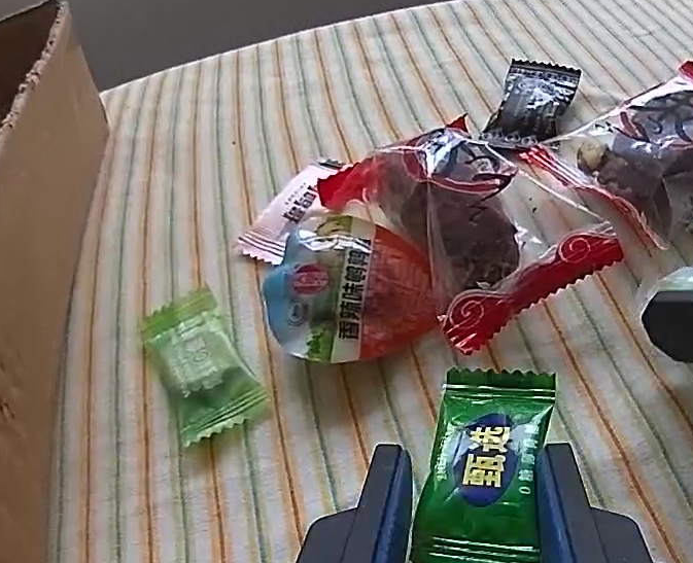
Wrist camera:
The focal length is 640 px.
Q1. How much distance separates the camera from pixel (201, 405) (m)? A rough figure will do.
A1. 0.16 m

Q2. How much distance separates the camera from pixel (346, 150) (m)? A rough figure will do.
A2. 0.22 m

Q3. How much distance separates the camera from pixel (201, 166) (m)? A rough figure will do.
A3. 0.23 m

